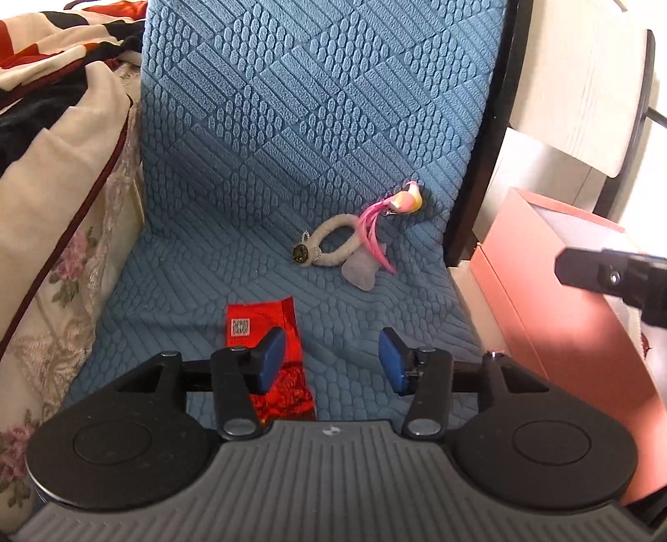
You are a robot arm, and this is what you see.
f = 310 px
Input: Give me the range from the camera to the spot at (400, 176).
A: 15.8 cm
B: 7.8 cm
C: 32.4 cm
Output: C: 32.4 cm
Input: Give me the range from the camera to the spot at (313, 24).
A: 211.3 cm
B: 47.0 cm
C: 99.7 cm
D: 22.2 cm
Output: D: 22.2 cm
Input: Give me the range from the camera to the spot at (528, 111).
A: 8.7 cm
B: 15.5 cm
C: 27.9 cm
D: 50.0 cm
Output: C: 27.9 cm
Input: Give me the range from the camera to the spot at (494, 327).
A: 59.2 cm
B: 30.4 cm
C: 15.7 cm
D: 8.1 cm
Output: B: 30.4 cm
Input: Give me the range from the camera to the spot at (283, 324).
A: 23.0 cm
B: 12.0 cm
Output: A: 23.0 cm
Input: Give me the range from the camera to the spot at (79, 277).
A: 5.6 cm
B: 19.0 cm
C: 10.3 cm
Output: B: 19.0 cm
